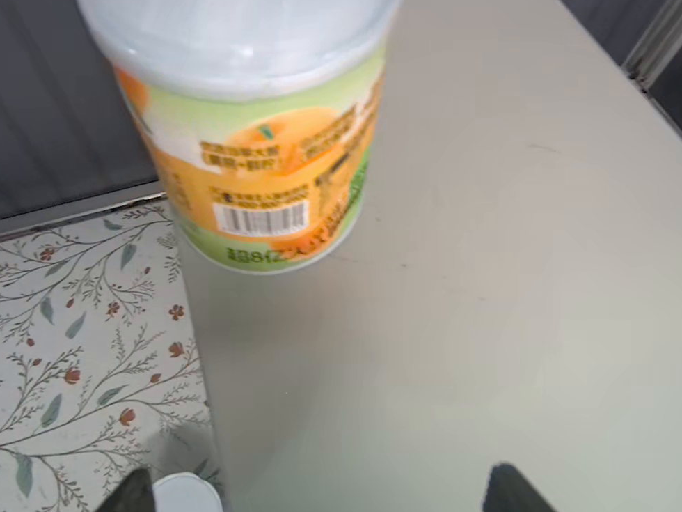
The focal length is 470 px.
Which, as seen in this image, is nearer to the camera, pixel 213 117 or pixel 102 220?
pixel 213 117

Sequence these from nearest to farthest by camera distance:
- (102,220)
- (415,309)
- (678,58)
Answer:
(415,309)
(102,220)
(678,58)

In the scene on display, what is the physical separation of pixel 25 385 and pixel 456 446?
19.41 inches

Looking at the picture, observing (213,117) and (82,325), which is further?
(82,325)

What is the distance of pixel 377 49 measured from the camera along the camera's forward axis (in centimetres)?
10.1

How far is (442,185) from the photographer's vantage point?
18.5cm

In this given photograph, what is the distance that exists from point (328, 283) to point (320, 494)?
6.1 cm

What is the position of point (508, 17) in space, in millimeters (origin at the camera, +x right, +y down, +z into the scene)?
(83, -112, 232)

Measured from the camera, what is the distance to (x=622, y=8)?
655 mm

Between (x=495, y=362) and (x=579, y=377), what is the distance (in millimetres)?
26

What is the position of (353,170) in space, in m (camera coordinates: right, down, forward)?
(0.004, -0.024, 0.140)

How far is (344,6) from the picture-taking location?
9.2cm

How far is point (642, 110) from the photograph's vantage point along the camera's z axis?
209 millimetres

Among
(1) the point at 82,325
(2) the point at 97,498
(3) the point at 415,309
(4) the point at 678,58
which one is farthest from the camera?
(4) the point at 678,58

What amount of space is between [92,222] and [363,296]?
0.509m

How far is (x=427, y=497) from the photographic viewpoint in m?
0.138

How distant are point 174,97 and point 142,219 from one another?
519mm

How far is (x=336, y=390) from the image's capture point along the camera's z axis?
149 millimetres

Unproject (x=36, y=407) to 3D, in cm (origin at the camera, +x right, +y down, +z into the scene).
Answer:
(-30.7, 14.1, 46.7)

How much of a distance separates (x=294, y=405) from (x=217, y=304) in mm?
41

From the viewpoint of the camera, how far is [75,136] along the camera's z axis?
1.692ft

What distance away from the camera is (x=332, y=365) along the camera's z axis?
0.152m

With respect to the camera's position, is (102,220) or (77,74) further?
(102,220)
